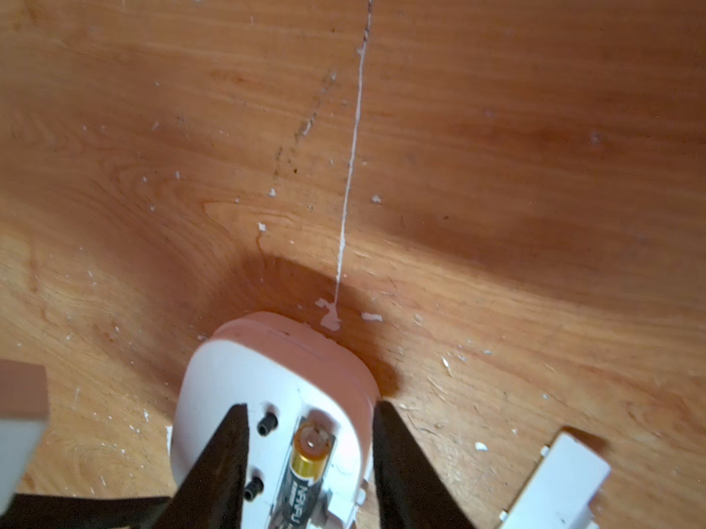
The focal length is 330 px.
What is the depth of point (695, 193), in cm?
11.5
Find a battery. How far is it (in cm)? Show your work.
Position in the image: (300, 489)
Opposite edges: (284, 475), (321, 484)
Size in the image = √((321 − 284)² + (484 − 475)²) = 38 px
True size ≈ 1.5 cm
Depth = focal length × true size ÷ size in the image = 330 × 1.5 ÷ 38 = 13.0 cm
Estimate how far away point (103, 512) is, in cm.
13.1
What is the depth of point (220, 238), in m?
0.193
